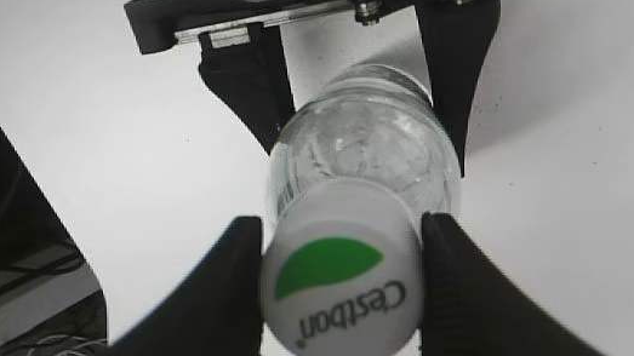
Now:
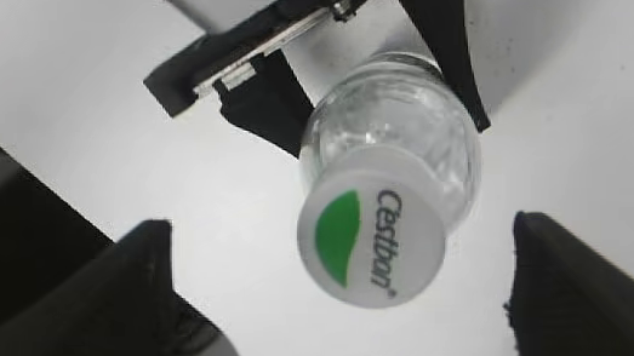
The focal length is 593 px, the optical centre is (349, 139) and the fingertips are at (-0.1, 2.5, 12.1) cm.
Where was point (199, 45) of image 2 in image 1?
out of view
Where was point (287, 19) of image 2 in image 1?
[307, 3]
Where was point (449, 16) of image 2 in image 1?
[467, 57]
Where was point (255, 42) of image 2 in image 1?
[261, 11]
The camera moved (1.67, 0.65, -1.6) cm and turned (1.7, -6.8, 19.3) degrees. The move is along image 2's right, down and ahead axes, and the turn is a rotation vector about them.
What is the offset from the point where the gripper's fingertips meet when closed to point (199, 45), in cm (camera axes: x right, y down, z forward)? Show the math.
Same point in image 1: out of view, so can't triangulate
Depth ≈ 22.4 cm
Right of the camera = (x - centre x) × depth / focal length = (199 - 349) × 22.4 / 593 = -5.7 cm
Down from the camera = (y - centre y) × depth / focal length = (45 - 139) × 22.4 / 593 = -3.6 cm
Offset = (right, down, depth) - fingertips = (-5.7, -3.6, 22.4) - (-0.1, 2.5, 12.1) = (-5.6, -6.1, 10.3) cm
Between the fingers? no
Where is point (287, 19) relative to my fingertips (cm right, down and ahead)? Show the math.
Same point in image 1: (307, 3)
Lens distortion: small
Corrected for the turn = (307, 3) rotated by (-1.7, 6.8, -19.3) degrees = (337, 31)
Disparity in x = 337 - 287 = 50 px
Pixels from centre = 337 - 349 = -12 px
Depth = (focal length × move right - pixels from centre × move ahead) / disparity = (593 × 1.67 - (-12) × (-1.6)) / 50 = (990.31 - 19.2) / 50 = 971.11 / 50 = 19.4 cm
Right of the camera = (x - centre x) × depth / focal length = (287 - 349) × 19.4 / 593 = -2.0 cm
Down from the camera = (y - centre y) × depth / focal length = (19 - 139) × 19.4 / 593 = -3.9 cm
Offset = (right, down, depth) - fingertips = (-2.0, -3.9, 19.4) - (-0.1, 2.5, 12.1) = (-1.9, -6.4, 7.3) cm
Between the fingers? no
